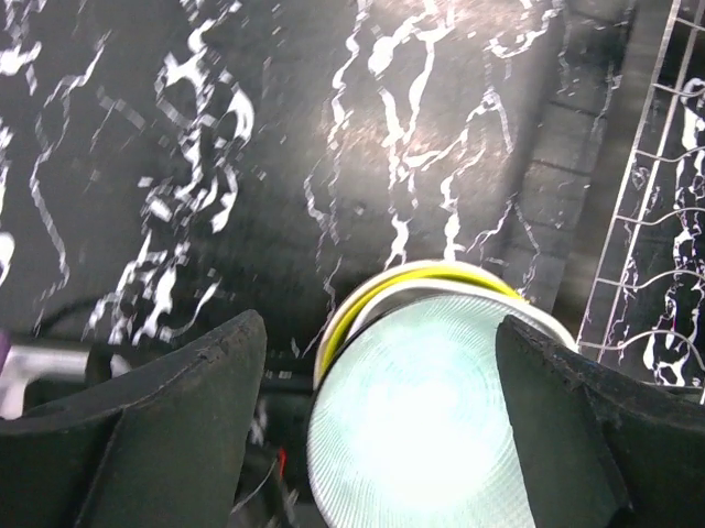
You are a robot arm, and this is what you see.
**Question:** So is the spot at (236, 190) further from the camera than 200 millimeters, would you say? (yes/no)
**Answer:** yes

**Question:** For this image, determine the depth of the spot at (127, 380). Reply in plain English.
**Answer:** Looks like 96 millimeters.

**Question:** Is the spot at (311, 349) less than 600 millimeters away from where the picture was taken? (yes/no)
**Answer:** yes

**Question:** Estimate the true distance between the spot at (311, 349) and the spot at (633, 470). Reply in plain English.
**Answer:** I'd say 239 millimeters.

